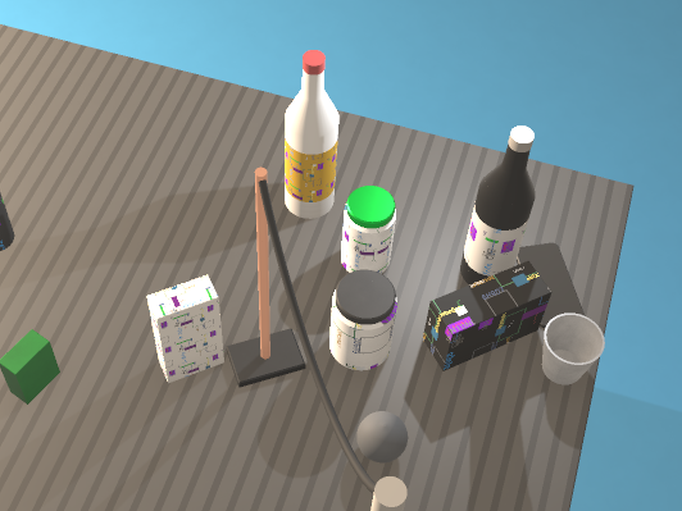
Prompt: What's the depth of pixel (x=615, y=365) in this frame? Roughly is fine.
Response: approximately 2.4 m

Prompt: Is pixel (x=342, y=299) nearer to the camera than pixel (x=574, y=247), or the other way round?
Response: pixel (x=342, y=299)

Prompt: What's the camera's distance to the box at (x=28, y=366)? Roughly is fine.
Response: approximately 1.4 m

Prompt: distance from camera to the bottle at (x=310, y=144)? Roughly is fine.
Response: approximately 1.5 m

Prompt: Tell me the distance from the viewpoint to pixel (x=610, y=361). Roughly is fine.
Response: approximately 2.4 m

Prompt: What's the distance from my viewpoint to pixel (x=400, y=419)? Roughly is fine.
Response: approximately 1.4 m

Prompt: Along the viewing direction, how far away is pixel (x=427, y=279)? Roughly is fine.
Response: approximately 1.6 m

